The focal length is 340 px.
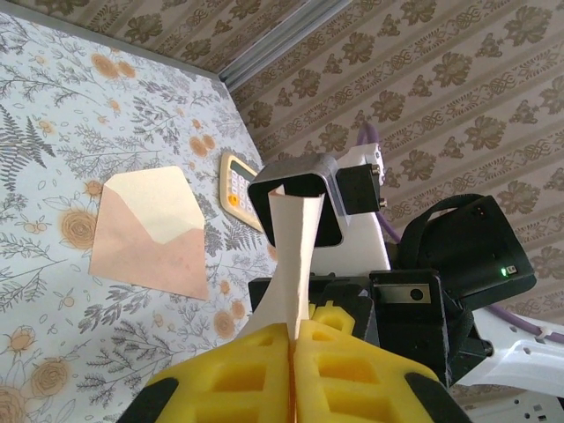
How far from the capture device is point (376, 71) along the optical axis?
0.728 meters

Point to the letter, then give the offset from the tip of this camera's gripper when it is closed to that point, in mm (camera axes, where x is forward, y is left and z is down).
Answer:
[296, 250], offset (-11, -1, -25)

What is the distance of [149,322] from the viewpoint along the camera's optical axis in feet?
1.242

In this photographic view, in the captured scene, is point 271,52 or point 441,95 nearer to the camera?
point 441,95

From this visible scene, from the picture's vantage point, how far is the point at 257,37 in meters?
0.772

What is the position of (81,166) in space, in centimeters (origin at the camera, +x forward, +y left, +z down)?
(39.1, 23.3, -5.3)

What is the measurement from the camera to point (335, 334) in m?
0.081

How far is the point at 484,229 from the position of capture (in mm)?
218

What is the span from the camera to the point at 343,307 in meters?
0.150

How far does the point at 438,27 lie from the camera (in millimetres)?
670

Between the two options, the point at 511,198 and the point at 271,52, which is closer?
the point at 511,198

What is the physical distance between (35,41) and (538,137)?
810mm

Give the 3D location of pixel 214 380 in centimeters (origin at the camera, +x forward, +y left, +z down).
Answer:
(7.0, 1.4, 3.4)

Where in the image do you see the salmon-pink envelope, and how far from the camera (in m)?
(144, 242), 0.419 m

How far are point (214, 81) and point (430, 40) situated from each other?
1.505 feet

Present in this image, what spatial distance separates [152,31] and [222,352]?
662mm

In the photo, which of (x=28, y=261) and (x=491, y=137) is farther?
(x=491, y=137)

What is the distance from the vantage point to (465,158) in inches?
27.05

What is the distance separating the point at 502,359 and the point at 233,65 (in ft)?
2.566
